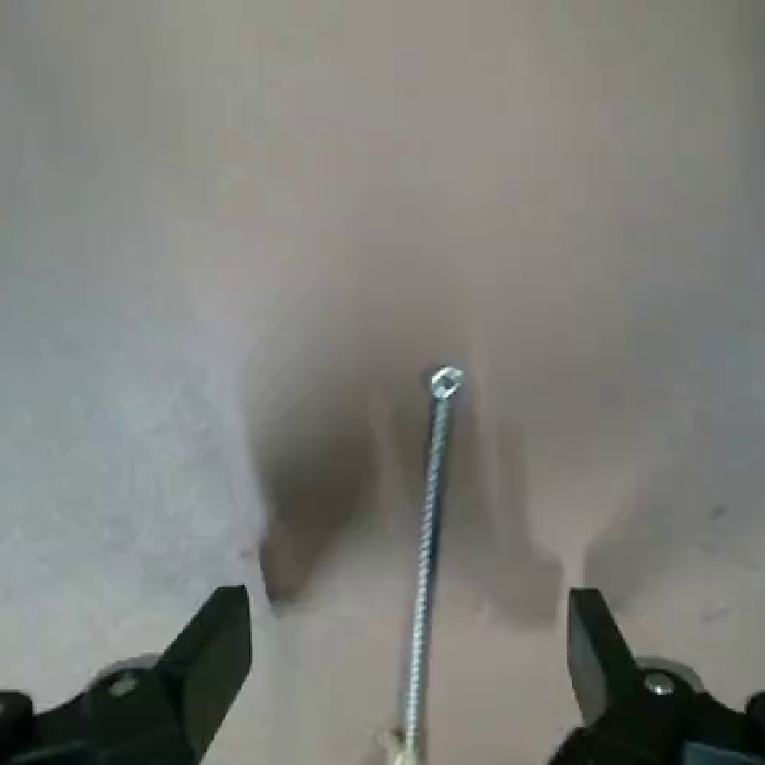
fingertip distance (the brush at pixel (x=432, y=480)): 3.3 cm.
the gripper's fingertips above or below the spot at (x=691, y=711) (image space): Above.
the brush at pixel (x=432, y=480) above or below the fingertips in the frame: Above.
